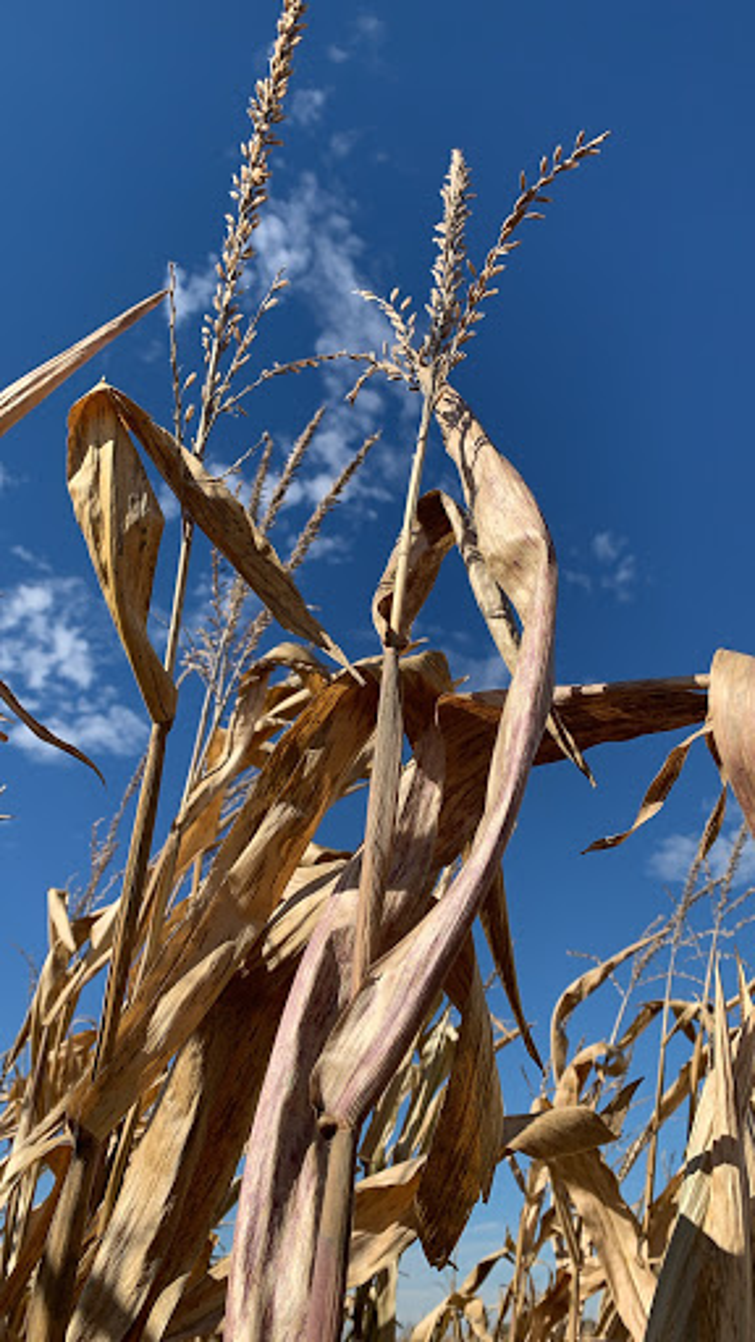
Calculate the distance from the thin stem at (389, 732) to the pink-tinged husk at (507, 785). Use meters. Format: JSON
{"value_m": 0.105}
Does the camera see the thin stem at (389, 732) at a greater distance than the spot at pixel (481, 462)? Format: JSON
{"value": false}
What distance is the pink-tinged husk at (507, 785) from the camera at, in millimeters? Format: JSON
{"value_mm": 875}
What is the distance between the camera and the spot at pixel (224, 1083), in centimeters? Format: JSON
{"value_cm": 107.3}
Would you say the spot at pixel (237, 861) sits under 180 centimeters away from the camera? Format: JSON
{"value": true}
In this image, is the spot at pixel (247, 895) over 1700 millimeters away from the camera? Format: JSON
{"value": false}
